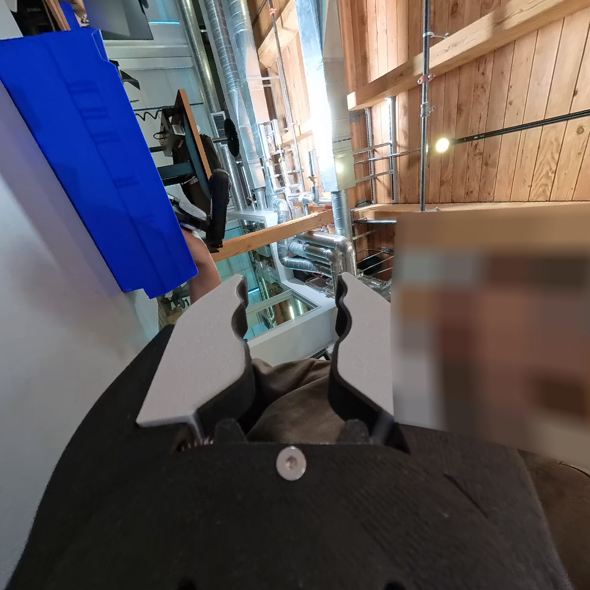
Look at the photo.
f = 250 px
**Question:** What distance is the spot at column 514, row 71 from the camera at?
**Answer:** Close to 1855 mm.

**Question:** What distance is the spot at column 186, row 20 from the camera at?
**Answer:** Close to 4974 mm.

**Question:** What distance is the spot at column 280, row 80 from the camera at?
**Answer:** Close to 4244 mm.

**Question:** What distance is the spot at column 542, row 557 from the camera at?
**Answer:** Close to 42 mm.

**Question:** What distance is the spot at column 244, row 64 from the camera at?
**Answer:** Close to 3980 mm.

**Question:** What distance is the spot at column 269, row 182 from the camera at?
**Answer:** Close to 4708 mm.

